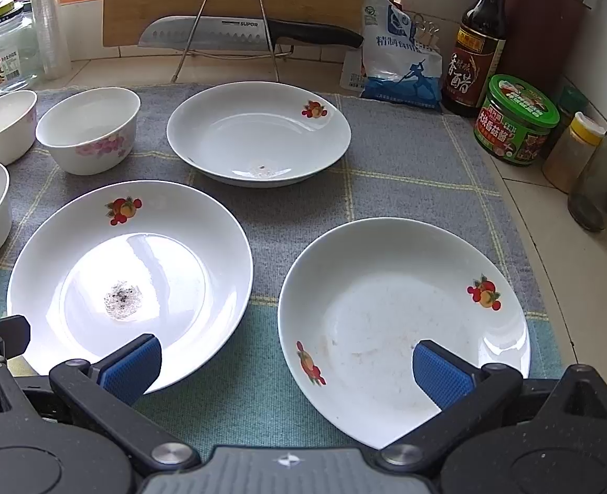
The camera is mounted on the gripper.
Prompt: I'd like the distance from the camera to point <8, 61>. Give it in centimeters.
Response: 41.2 cm

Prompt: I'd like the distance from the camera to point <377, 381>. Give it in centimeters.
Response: 24.6 cm

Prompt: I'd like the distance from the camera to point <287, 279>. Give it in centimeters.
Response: 25.6 cm

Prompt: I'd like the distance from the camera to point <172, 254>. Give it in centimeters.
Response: 28.9 cm

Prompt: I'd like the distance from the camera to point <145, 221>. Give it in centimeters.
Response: 30.2 cm

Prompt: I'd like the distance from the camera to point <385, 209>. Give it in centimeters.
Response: 35.7 cm

